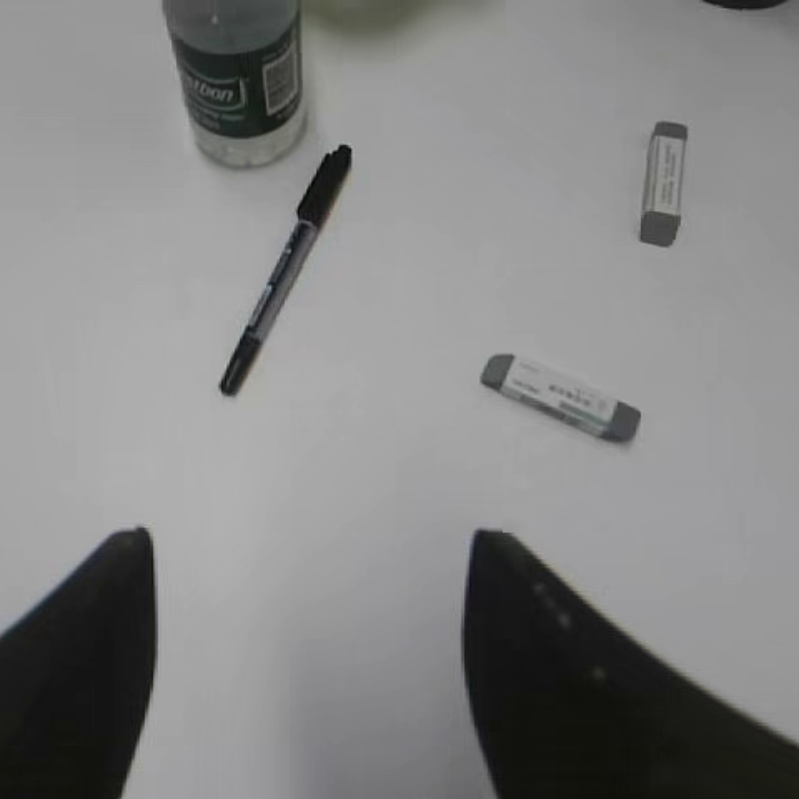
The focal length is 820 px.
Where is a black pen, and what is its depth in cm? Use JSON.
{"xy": [320, 195], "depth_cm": 39.3}
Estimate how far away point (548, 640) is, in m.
0.087
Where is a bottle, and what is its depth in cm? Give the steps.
Location: (235, 45)
Edge pixels: (182, 84), (300, 77)
Size in pixels = √((300 - 182)² + (84 - 77)²) = 118 px
Physical size ≈ 5.3 cm
Depth = focal length · physical size / size in pixels = 820 · 5.3 / 118 = 36.8 cm
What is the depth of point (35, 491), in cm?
34.9
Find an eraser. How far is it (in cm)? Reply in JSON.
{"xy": [661, 203], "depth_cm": 38.2}
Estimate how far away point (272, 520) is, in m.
0.340
